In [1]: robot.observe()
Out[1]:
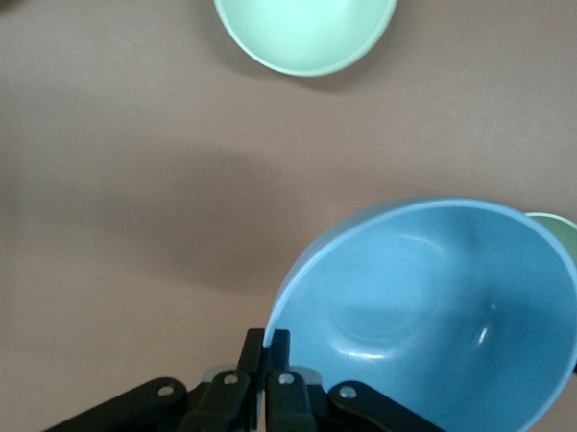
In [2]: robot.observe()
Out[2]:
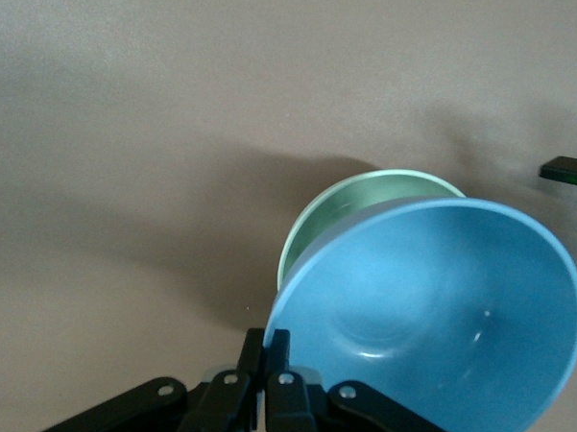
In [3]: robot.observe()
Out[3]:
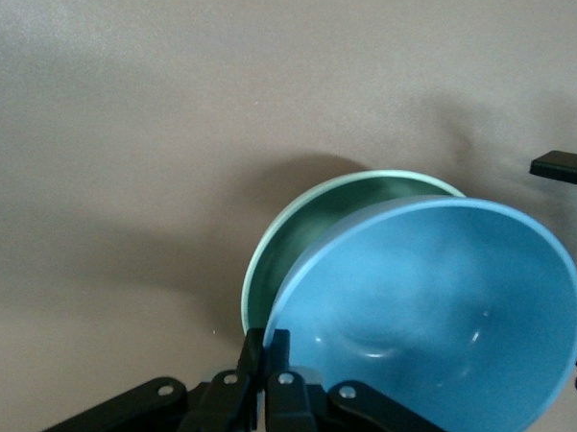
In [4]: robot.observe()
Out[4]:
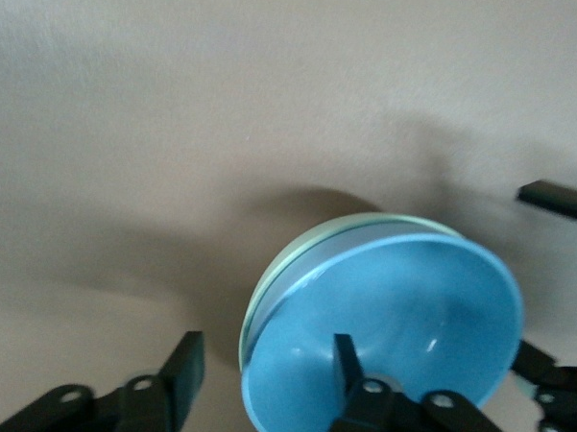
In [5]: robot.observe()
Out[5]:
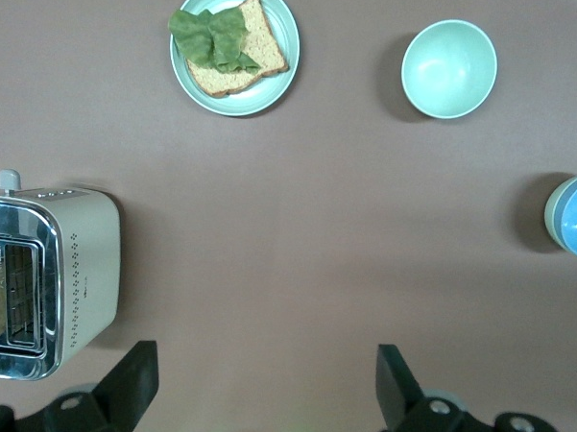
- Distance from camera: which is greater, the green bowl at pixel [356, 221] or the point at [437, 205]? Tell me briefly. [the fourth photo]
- I'd go with the point at [437, 205].
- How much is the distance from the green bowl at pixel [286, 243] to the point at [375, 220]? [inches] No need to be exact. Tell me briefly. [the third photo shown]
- Close to 3 inches.
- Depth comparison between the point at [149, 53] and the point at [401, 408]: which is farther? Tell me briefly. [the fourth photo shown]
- I'd go with the point at [149, 53].
